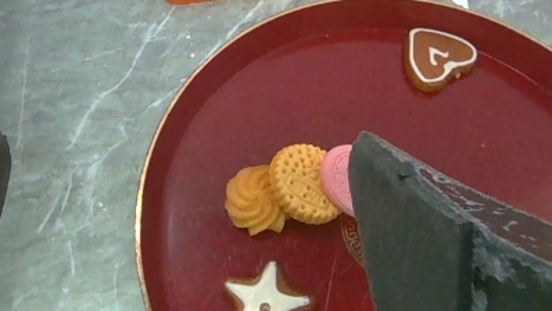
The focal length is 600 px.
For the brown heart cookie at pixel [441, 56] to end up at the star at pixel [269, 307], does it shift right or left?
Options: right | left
left
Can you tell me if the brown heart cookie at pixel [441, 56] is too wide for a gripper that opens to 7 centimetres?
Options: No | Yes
No
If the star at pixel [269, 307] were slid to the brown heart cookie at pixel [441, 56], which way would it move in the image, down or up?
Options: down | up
up
